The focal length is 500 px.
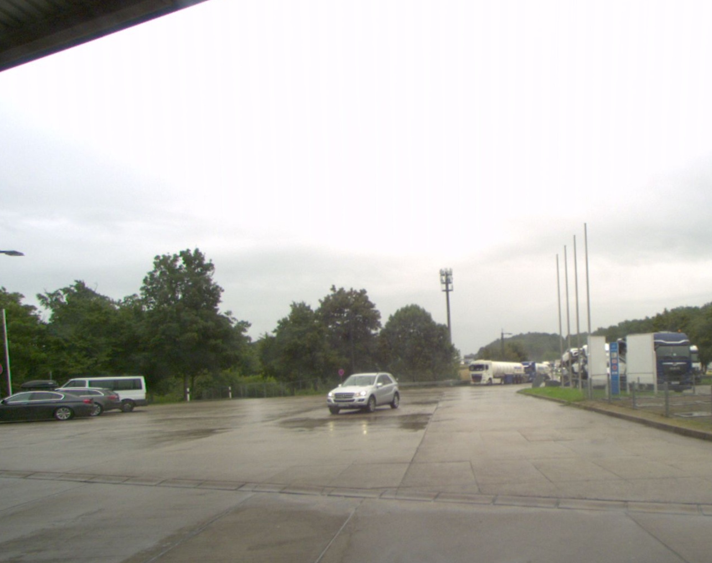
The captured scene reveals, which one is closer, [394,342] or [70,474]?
[70,474]

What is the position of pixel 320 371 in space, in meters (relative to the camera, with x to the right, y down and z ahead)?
(-3.57, 9.79, 56.18)

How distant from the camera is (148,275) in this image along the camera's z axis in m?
48.0

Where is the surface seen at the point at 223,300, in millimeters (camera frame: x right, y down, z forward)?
(-11564, 2040, 50288)

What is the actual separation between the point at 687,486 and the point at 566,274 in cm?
2860

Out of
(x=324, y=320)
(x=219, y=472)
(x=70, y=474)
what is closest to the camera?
(x=219, y=472)

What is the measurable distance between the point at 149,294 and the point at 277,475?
4217cm

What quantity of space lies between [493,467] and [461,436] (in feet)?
14.5

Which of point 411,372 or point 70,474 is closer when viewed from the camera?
point 70,474

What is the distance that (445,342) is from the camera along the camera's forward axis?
64065mm

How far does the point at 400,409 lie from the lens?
937 inches

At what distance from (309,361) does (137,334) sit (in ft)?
59.5

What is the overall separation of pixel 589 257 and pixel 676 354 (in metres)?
7.79

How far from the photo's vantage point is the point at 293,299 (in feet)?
194

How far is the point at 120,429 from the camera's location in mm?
19981

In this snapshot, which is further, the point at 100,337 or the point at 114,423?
the point at 100,337

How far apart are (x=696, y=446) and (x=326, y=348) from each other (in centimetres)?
4861

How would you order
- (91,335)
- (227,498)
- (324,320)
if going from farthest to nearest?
(324,320)
(91,335)
(227,498)

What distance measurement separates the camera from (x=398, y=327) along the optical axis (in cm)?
6770

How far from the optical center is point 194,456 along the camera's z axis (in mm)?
11552

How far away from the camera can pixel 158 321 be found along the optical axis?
149 feet

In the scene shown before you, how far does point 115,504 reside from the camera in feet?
24.4

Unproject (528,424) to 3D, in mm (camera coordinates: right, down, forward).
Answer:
(5314, 4294, 14494)
